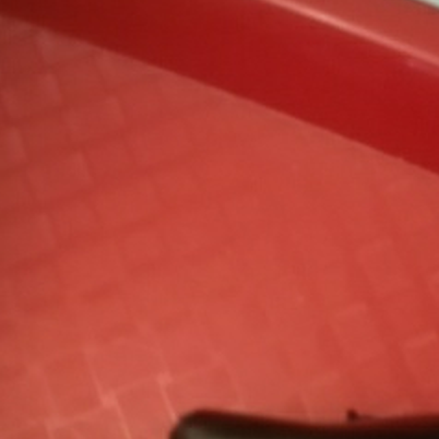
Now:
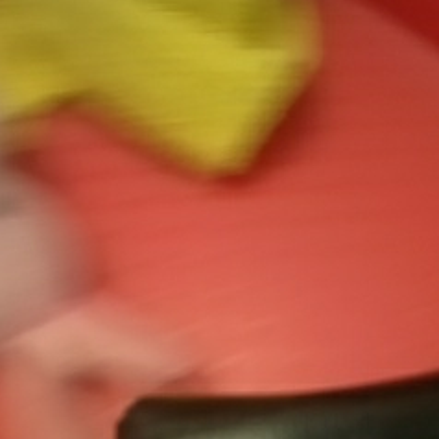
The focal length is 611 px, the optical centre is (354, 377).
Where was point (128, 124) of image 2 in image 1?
out of view
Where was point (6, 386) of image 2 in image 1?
out of view
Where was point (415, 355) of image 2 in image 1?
out of view
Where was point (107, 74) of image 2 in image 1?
out of view
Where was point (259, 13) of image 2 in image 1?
out of view
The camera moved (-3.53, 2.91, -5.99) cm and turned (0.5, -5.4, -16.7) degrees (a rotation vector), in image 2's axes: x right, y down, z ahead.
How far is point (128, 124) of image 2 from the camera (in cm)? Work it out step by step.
Same point in image 1: out of view, so can't triangulate
Depth: about 14.6 cm
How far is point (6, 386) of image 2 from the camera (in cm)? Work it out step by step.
Same point in image 1: out of view, so can't triangulate
Depth: about 13.4 cm
